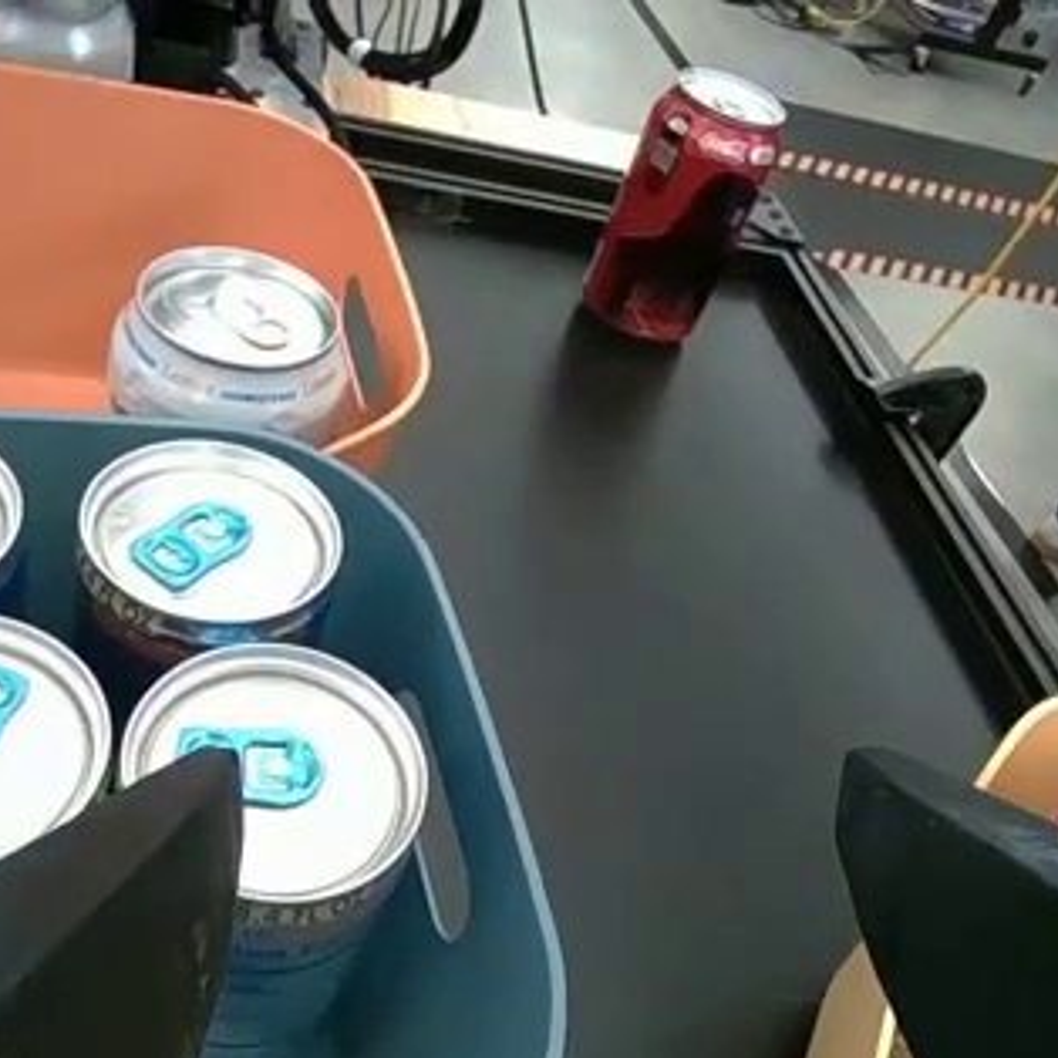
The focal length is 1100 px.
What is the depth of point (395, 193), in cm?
60.7
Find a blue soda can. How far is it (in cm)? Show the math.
Position in the image: (267, 702)
Edges: (231, 649), (343, 974)
Size in the image = √((343 − 231)² + (974 − 649)²) = 344 px
Real size ≈ 6.3 cm
Distance from the camera = focal length × real size / size in the image = 1100 × 6.3 / 344 = 20.1 cm
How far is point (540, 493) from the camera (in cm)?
47.7
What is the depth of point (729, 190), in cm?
49.8
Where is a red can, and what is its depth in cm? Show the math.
Position in the image: (709, 146)
Edges: (627, 178), (736, 231)
Size in the image = √((736 − 627)² + (231 − 178)²) = 121 px
Real size ≈ 5.8 cm
Distance from the camera = focal length × real size / size in the image = 1100 × 5.8 / 121 = 52.7 cm
